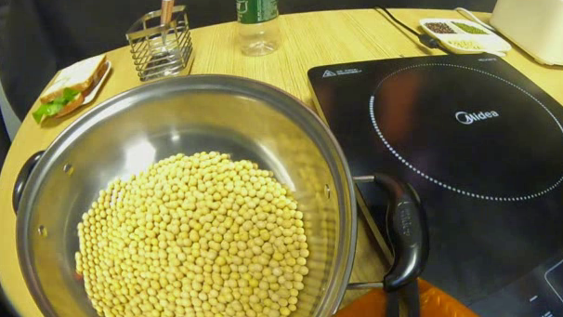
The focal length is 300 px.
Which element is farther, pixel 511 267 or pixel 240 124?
pixel 240 124

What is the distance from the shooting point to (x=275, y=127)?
9.17 inches

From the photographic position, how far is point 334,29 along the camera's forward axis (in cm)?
52.0

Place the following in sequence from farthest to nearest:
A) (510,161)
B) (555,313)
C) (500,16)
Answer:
(500,16) → (510,161) → (555,313)

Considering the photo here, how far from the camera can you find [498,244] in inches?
5.42

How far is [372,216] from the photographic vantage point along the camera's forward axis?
17.1 cm

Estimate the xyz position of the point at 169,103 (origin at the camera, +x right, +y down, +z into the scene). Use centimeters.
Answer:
(-11.2, -5.5, 27.0)

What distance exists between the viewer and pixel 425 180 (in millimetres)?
180

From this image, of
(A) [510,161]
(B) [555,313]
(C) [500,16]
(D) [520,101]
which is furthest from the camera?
(C) [500,16]

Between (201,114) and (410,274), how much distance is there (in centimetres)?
22.7

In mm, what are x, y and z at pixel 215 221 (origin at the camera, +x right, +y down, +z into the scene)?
(-55, 54, 227)

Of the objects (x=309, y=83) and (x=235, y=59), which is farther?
(x=235, y=59)

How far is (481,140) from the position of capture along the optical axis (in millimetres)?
196

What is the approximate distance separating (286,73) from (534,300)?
40.5cm

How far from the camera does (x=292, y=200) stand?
22.8cm

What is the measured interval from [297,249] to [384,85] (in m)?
0.18

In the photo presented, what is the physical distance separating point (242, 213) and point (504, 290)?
0.621 ft

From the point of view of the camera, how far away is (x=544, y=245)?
0.13 m

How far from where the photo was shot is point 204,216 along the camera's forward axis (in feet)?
0.76

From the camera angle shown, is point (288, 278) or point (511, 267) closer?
point (511, 267)

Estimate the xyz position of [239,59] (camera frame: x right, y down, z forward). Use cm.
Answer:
(-7.9, -17.5, 46.0)

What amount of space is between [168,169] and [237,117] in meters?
0.09

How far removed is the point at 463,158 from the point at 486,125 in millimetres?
57
